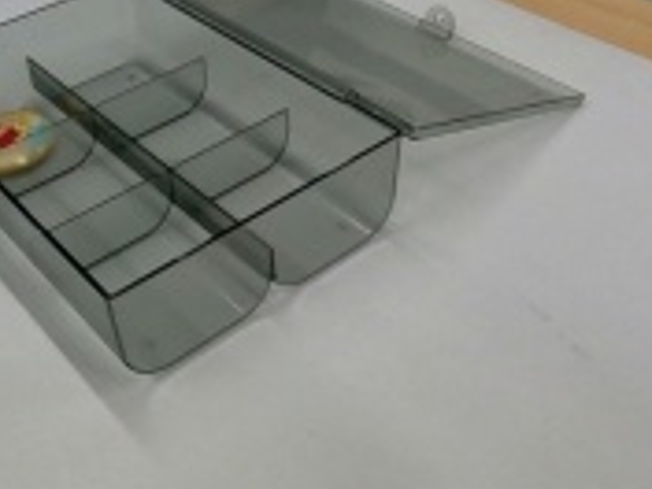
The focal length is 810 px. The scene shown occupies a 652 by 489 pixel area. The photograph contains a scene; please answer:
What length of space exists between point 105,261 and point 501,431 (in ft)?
0.507

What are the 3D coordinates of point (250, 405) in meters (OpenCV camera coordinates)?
(-0.024, 0.051, 0.254)

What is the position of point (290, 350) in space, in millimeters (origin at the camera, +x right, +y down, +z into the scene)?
(-12, 36, 271)

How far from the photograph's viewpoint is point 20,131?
35.2 centimetres

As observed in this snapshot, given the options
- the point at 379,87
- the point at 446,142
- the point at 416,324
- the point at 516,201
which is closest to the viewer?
the point at 416,324

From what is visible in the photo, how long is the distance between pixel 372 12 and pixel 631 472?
0.282m

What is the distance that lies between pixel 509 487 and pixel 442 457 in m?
0.020

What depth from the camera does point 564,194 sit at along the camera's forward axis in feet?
1.085

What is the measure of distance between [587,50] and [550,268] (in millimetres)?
160

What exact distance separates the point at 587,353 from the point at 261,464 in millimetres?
113

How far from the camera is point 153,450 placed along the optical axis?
0.241 meters

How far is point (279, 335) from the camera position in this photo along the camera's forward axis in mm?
276

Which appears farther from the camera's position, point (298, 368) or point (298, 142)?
point (298, 142)

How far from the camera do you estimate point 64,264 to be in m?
0.243

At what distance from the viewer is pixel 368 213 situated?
29.7 centimetres

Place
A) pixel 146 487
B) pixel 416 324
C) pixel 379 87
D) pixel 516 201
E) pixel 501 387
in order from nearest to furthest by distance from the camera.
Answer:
1. pixel 146 487
2. pixel 501 387
3. pixel 416 324
4. pixel 516 201
5. pixel 379 87

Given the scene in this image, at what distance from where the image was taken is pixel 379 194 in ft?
0.968

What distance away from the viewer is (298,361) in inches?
10.54

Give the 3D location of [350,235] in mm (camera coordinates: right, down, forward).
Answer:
(8, -3, 298)

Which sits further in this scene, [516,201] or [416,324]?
[516,201]

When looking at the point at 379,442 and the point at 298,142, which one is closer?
the point at 379,442

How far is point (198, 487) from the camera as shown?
232 millimetres

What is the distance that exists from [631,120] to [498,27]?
9.7 cm
